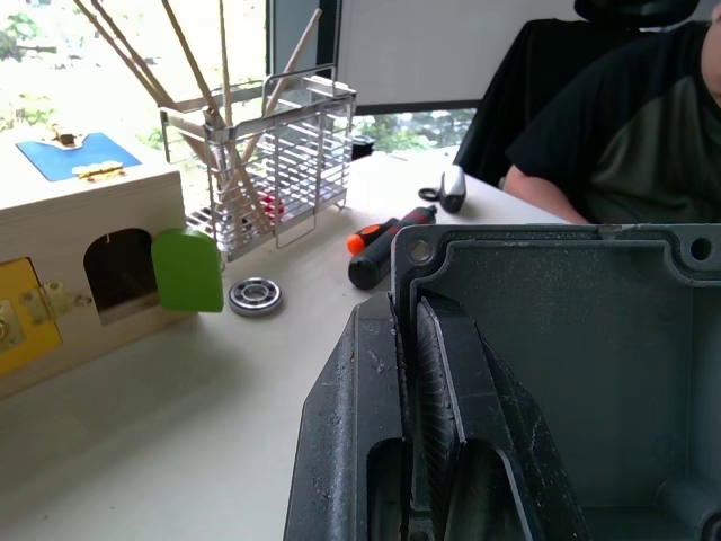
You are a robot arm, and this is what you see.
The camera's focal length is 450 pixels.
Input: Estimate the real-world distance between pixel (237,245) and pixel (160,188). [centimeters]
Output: Pixel (237,245) and pixel (160,188) sit about 13.1 cm from each other.
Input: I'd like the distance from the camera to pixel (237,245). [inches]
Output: The depth of pixel (237,245) is 17.0 in.
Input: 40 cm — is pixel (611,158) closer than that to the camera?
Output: no
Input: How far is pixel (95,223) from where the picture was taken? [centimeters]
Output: The distance from the camera to pixel (95,223) is 28.7 cm.
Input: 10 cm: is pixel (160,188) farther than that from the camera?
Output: yes
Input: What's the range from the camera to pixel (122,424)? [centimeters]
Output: From the viewpoint of this photo, pixel (122,424) is 28.0 cm away.
